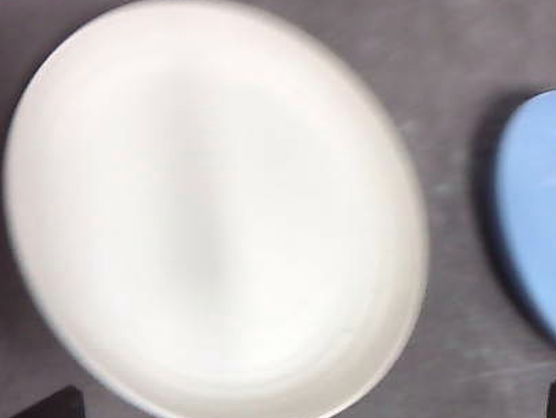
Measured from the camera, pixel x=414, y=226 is 35.0 centimetres away.
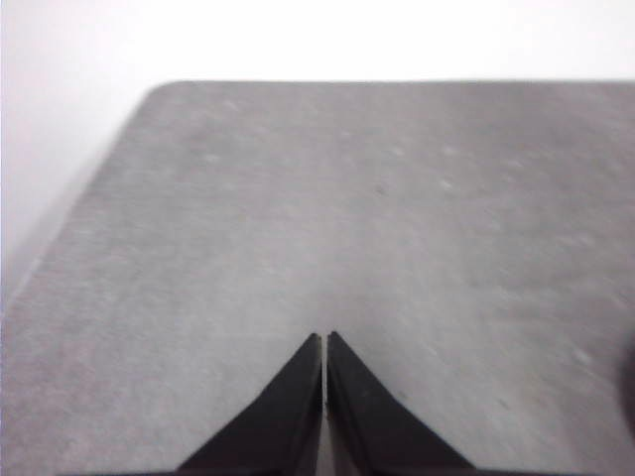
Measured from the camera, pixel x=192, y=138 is 60.1 centimetres away.
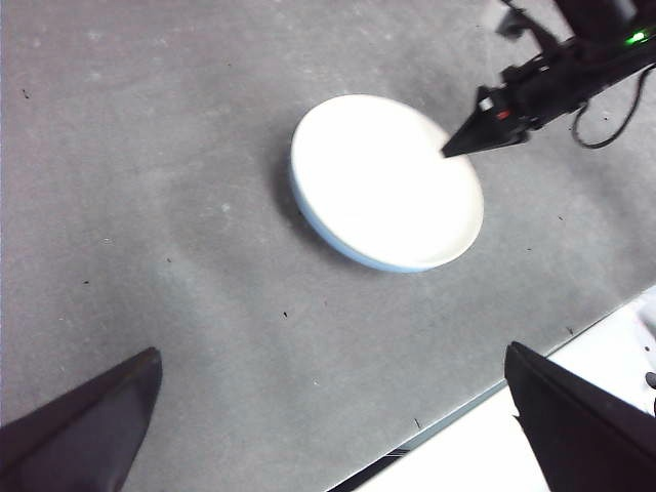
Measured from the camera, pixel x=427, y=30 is 74.9 centimetres away.
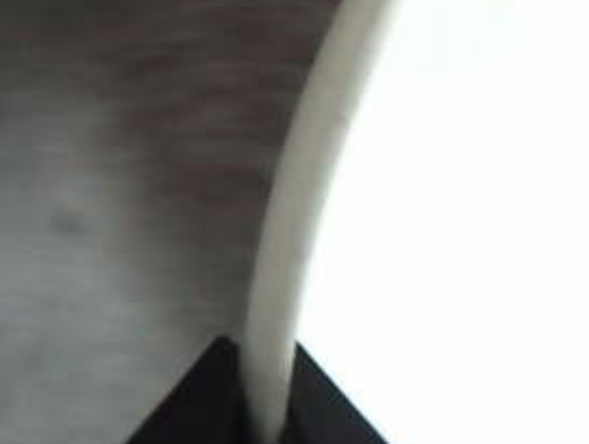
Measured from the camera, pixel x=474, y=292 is 15.8 centimetres away.
